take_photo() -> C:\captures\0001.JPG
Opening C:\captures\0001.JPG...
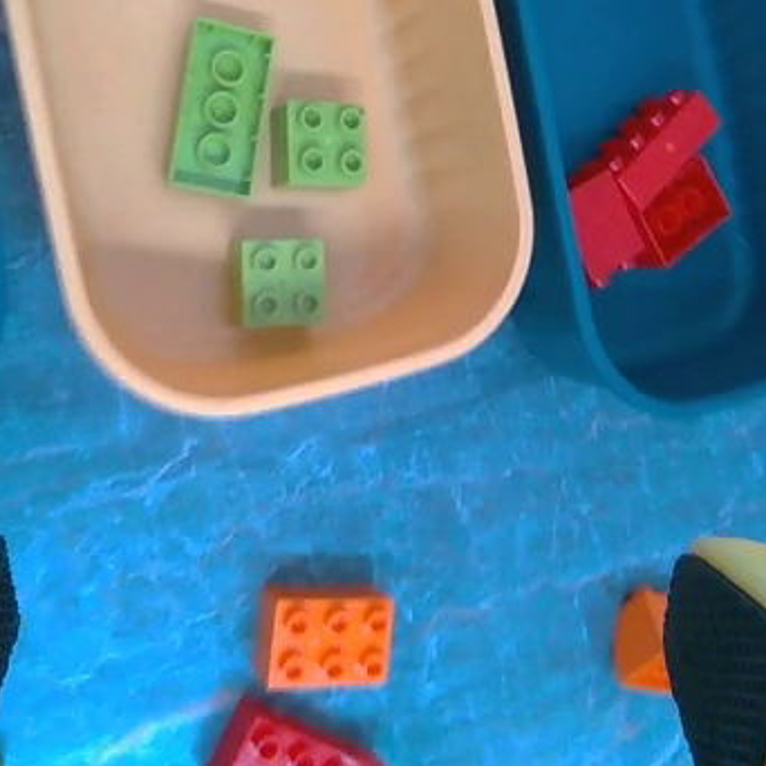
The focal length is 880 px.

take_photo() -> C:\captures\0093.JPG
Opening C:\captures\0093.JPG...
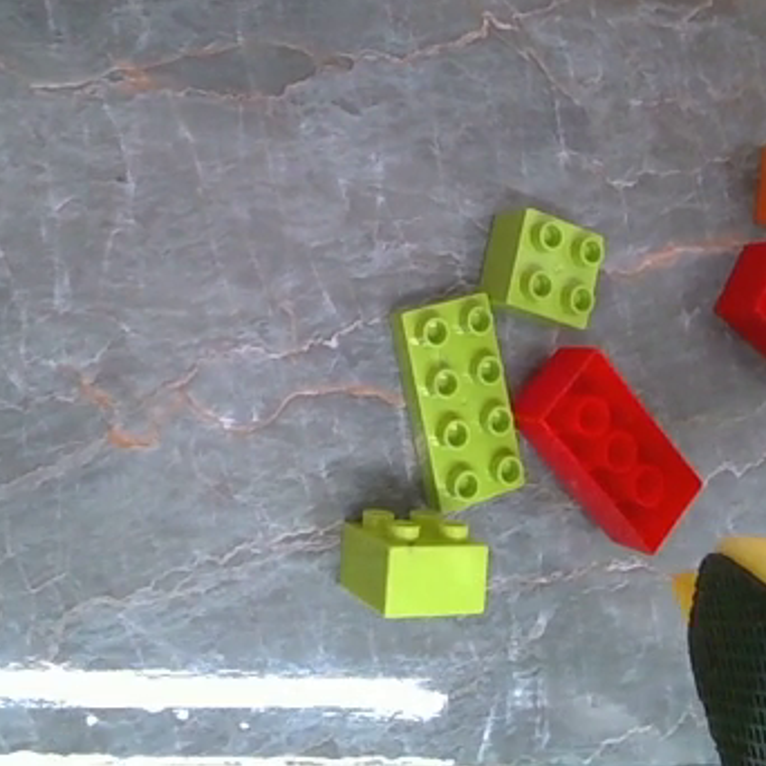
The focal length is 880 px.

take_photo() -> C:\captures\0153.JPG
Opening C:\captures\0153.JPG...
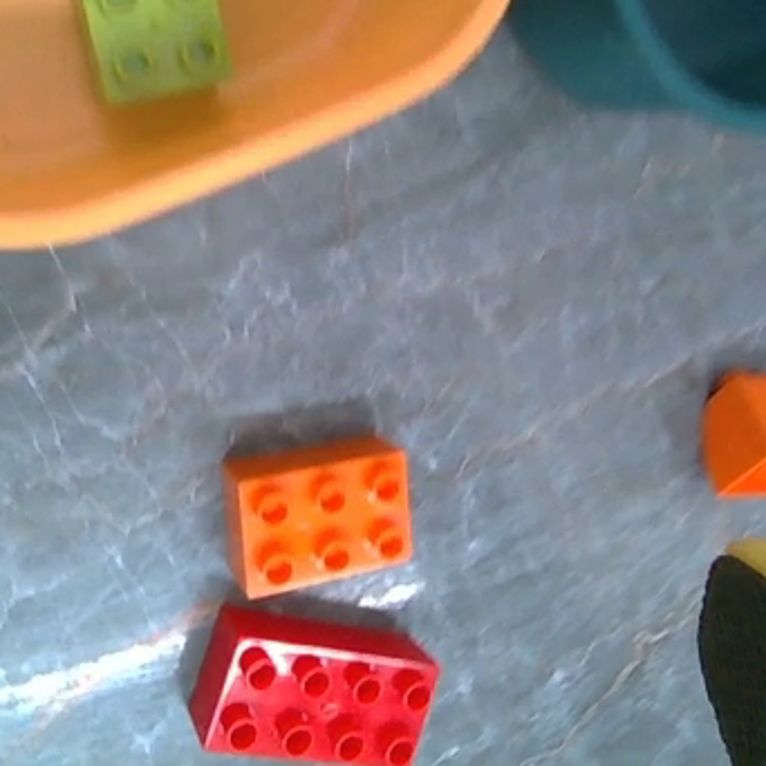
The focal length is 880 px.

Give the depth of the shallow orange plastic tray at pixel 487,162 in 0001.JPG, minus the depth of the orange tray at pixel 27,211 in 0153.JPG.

164 mm

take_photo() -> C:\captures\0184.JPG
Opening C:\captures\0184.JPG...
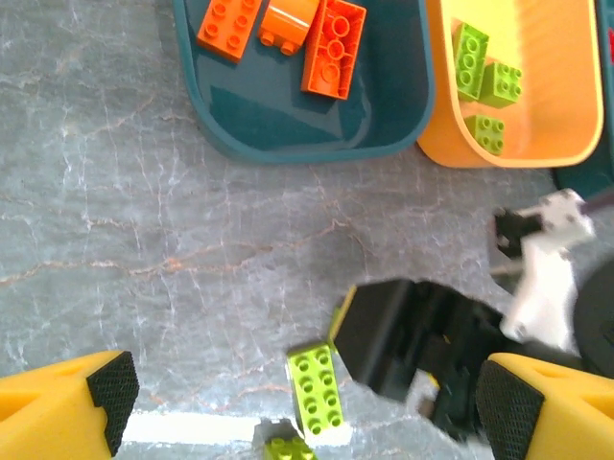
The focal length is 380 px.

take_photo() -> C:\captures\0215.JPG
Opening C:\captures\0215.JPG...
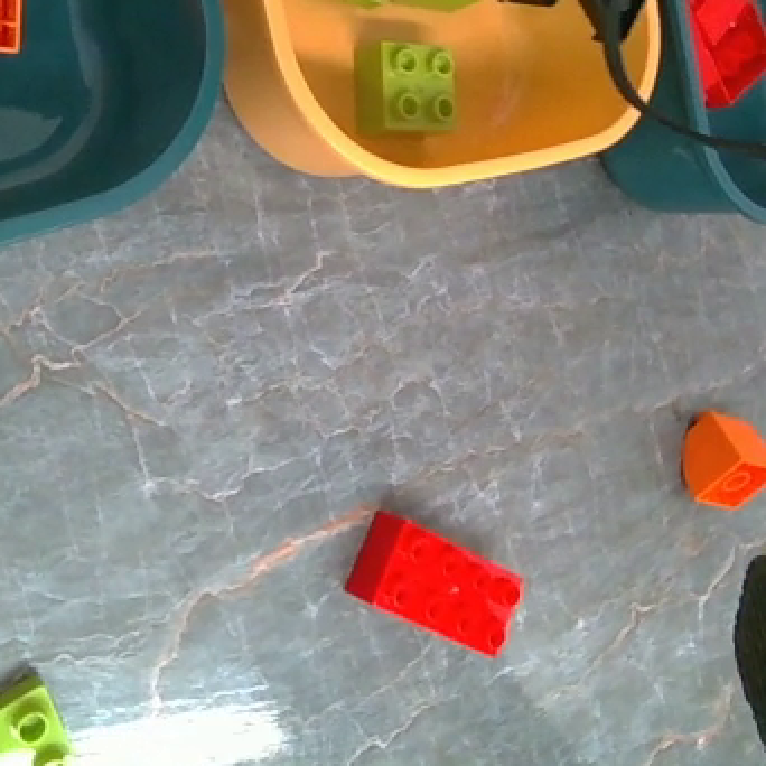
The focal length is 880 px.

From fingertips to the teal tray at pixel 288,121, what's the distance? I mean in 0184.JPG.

about 224 mm

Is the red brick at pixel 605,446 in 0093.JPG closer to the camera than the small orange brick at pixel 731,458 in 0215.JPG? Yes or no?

yes

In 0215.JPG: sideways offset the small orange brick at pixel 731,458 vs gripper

right 177 mm

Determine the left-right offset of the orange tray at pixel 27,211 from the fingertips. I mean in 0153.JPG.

left 58 mm

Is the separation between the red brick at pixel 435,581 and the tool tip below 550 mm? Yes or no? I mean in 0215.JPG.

yes

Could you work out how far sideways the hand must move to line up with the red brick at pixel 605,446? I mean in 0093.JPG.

right 84 mm

